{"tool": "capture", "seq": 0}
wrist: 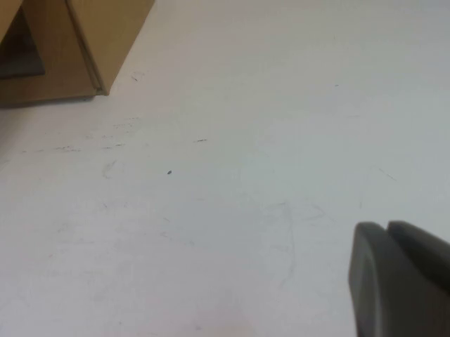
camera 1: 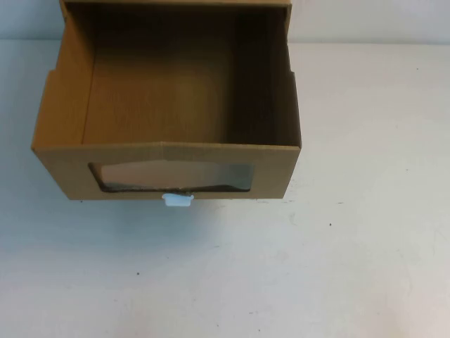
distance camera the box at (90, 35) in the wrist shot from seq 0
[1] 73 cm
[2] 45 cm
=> [2]
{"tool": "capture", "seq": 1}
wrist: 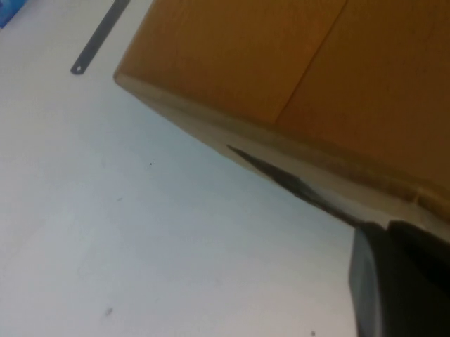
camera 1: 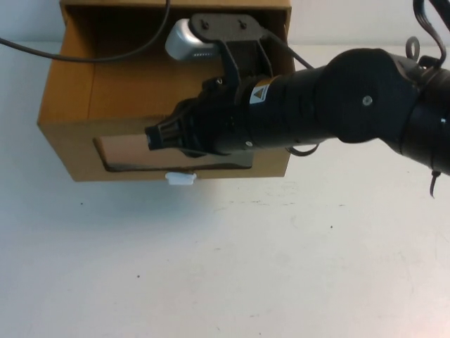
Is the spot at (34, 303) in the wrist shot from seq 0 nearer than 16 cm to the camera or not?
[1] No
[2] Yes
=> [1]
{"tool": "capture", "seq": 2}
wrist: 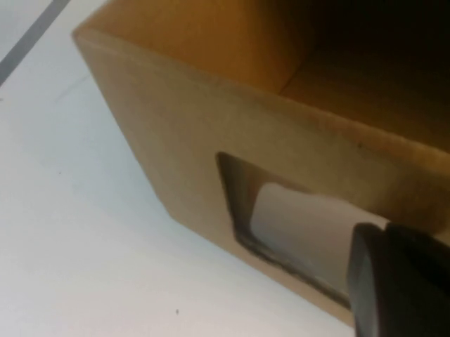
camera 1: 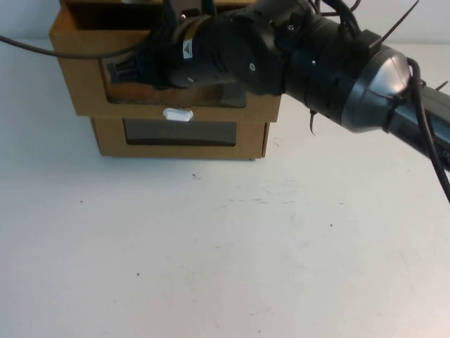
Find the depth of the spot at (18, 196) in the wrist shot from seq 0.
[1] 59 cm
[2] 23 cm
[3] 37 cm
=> [3]
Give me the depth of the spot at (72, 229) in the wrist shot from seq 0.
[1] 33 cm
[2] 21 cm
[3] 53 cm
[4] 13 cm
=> [1]
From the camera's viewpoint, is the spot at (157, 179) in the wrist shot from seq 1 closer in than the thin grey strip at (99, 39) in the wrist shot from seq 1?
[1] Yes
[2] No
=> [1]
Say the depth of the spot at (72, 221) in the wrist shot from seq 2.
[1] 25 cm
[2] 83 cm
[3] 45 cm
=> [3]
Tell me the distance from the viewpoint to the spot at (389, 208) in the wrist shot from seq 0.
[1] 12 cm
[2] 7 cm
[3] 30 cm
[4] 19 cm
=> [3]
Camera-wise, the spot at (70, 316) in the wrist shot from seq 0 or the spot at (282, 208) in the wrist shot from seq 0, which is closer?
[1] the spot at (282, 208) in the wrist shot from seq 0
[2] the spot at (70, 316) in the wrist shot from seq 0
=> [2]
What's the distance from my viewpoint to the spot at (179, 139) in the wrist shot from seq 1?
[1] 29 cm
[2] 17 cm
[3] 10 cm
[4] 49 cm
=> [4]
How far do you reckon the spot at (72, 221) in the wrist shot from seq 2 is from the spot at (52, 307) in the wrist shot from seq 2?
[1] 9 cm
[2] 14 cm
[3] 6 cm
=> [1]
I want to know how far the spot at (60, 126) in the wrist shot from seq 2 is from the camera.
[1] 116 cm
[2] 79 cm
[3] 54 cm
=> [3]
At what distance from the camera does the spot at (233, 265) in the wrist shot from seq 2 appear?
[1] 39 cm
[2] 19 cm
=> [1]
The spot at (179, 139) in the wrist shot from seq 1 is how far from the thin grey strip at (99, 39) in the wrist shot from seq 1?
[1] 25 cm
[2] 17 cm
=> [1]
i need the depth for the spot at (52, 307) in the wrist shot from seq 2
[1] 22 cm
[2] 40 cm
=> [2]
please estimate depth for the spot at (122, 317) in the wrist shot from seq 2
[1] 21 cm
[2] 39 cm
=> [2]
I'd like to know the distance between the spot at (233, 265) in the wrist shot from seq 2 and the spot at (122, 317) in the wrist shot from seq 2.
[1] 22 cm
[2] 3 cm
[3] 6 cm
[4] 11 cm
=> [4]
